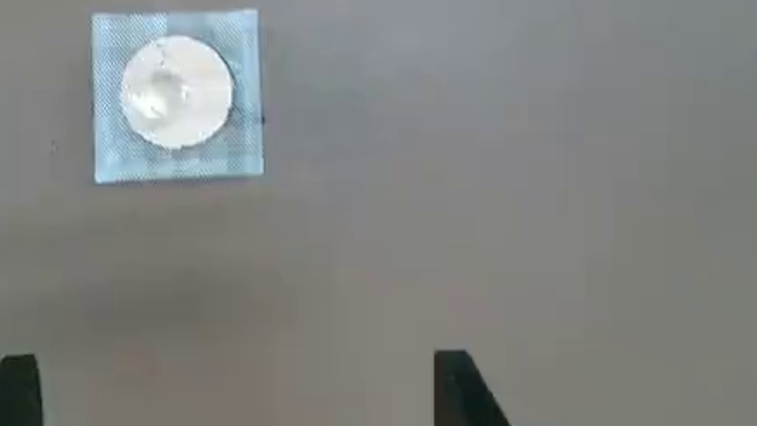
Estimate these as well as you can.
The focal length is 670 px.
(1) Tell me the gap between the fingertips and the stand at (176, 94). [inches] Just the number.
Solution: 14.1
